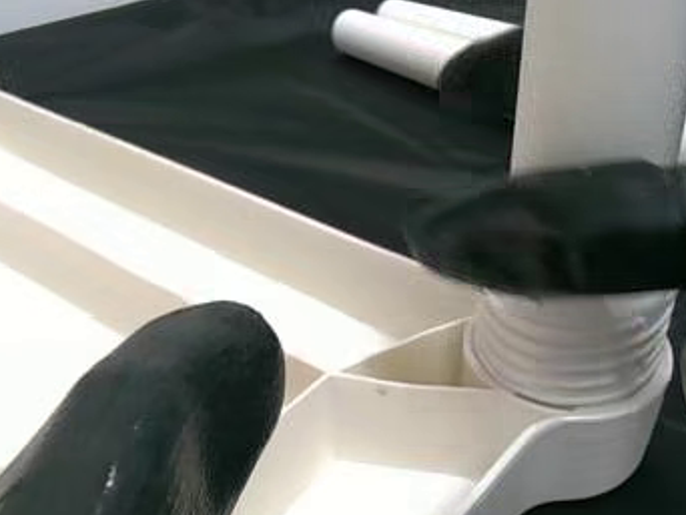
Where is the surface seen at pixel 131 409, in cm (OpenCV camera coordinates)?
(-1.8, 1.3, 7.0)

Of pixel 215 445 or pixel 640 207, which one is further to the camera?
pixel 640 207

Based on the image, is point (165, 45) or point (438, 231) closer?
point (438, 231)

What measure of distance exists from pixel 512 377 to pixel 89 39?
0.382m

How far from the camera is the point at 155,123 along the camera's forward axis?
400 mm

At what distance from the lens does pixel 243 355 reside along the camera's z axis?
88mm

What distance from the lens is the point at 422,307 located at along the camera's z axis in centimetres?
24.3

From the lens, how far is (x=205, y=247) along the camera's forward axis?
30.3 cm

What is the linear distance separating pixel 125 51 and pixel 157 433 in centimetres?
44.4

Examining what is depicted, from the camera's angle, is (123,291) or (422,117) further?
(422,117)

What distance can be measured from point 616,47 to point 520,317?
6.7 centimetres

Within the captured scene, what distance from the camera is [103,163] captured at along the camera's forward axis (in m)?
0.331

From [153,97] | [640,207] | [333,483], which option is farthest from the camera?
[153,97]

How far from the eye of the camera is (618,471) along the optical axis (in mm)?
200

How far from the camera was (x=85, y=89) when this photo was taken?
43.5cm

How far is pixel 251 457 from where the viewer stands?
92 mm

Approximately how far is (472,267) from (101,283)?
0.490ft

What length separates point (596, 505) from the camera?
0.657 feet

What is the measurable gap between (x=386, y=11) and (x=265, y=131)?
0.457 ft

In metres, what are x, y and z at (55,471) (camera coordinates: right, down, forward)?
(-0.022, 0.016, 0.064)

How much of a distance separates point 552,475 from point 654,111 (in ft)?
0.301

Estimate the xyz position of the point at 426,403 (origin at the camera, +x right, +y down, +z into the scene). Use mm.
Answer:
(21, 38, 208)

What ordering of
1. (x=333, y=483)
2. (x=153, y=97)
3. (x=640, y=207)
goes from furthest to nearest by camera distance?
(x=153, y=97), (x=333, y=483), (x=640, y=207)
